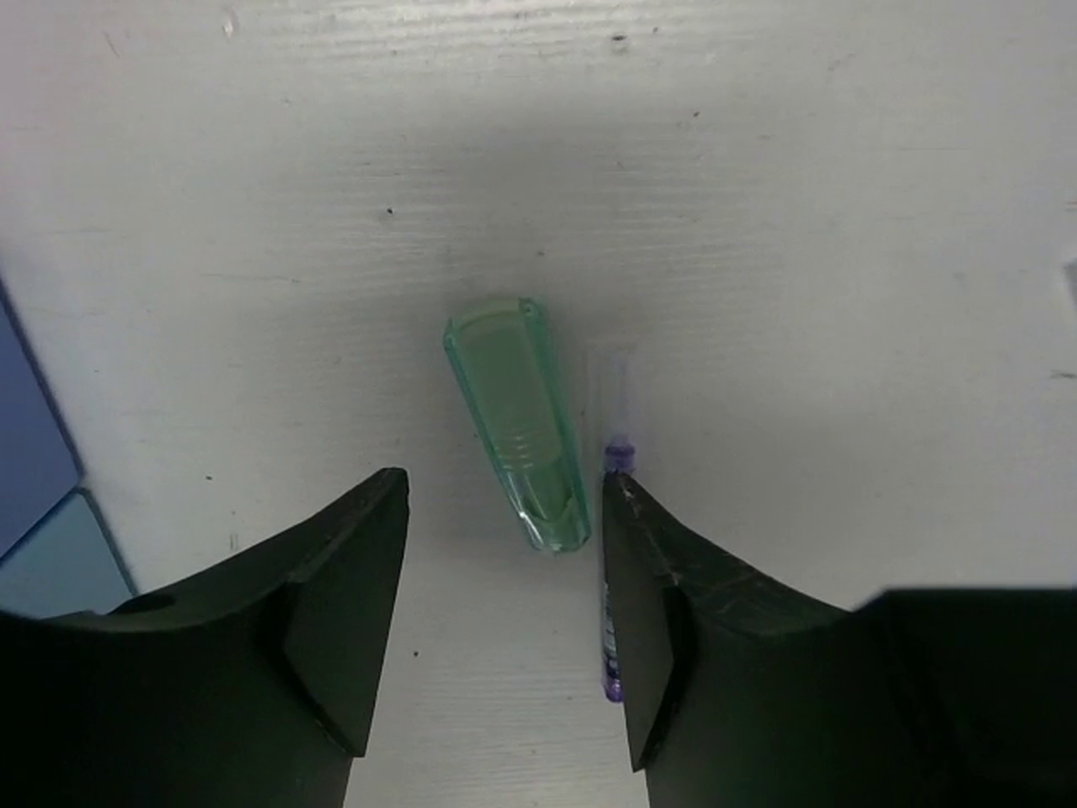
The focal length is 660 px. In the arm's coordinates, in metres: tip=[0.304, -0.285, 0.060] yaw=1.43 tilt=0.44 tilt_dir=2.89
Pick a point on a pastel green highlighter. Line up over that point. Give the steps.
Pastel green highlighter: at (498, 345)
Going straight down, the gripper lands at: (500, 413)
Offset right in the picture: about 0.000 m
Offset up in the picture: about 0.019 m
Picture right, in the arm's axes = (cos(yaw), sin(yaw)) = (cos(1.43), sin(1.43)) = (0.140, 0.990)
Picture up, in the arm's axes = (-sin(yaw), cos(yaw)) = (-0.990, 0.140)
Move = offset right * picture right + offset up * picture up = 0.000 * (0.140, 0.990) + 0.019 * (-0.990, 0.140) = (-0.019, 0.003) m
New position = tip + move = (0.304, -0.285) + (-0.019, 0.003) = (0.285, -0.282) m
Distance to move = sqrt((-0.019)^2 + 0.003^2) = 0.019 m
Lined up already (within 0.02 m)? 0.019 < 0.02, so yes
